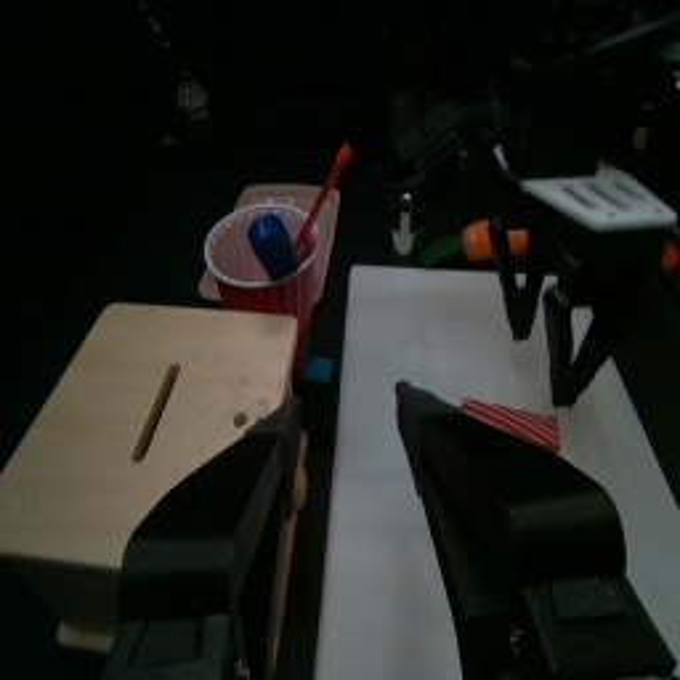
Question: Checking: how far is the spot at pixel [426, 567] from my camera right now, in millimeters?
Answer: 308 mm.

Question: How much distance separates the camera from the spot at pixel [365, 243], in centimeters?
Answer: 55.4 cm.

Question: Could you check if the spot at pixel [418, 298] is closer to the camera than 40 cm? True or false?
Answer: False.

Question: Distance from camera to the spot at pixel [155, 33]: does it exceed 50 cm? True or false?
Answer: True.

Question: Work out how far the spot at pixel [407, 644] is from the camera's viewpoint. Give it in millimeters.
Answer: 279 mm.

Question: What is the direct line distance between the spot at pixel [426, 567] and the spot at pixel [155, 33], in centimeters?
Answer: 80.9 cm.

